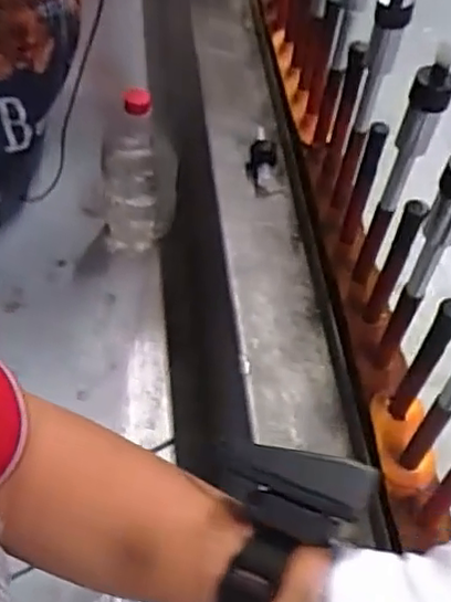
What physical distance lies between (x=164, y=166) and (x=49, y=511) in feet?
2.096

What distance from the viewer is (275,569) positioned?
31.3cm

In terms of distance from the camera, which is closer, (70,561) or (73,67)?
(70,561)

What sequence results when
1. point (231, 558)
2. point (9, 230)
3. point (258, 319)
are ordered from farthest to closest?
point (9, 230)
point (258, 319)
point (231, 558)

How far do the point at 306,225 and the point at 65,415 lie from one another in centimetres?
42.4

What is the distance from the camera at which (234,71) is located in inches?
37.14

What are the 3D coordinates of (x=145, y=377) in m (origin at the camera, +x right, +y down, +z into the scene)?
(-0.093, 0.088, 0.835)

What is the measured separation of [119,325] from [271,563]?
1.943ft

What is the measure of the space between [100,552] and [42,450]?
6.1 cm

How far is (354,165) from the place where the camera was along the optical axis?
27.60 inches

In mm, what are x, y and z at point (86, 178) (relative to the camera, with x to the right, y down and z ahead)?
(-189, -166, 1007)

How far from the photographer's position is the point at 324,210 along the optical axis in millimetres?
770

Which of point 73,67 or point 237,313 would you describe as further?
point 73,67

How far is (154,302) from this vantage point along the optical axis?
3.045 ft

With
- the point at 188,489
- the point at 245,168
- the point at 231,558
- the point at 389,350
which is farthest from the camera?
the point at 245,168

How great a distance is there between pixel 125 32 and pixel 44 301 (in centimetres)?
57.8

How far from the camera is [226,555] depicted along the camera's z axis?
0.324 meters

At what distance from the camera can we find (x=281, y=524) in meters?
0.318

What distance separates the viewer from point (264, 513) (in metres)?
0.321

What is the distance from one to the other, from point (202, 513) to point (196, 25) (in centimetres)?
77.4

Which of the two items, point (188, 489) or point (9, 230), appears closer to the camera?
point (188, 489)

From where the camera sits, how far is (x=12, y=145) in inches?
35.91

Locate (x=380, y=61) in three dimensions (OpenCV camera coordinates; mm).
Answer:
(123, -190, 600)
